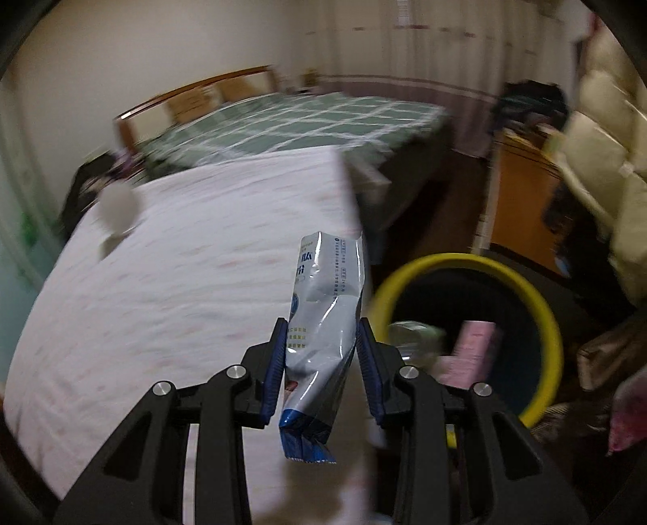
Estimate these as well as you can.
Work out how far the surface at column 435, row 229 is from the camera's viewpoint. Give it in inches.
58.4 in, roughly.
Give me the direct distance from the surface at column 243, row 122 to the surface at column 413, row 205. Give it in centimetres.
About 140.7 cm apart.
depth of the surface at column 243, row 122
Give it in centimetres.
Its depth is about 157.8 cm.
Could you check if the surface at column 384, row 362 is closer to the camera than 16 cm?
Yes
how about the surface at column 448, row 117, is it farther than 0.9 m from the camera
Yes
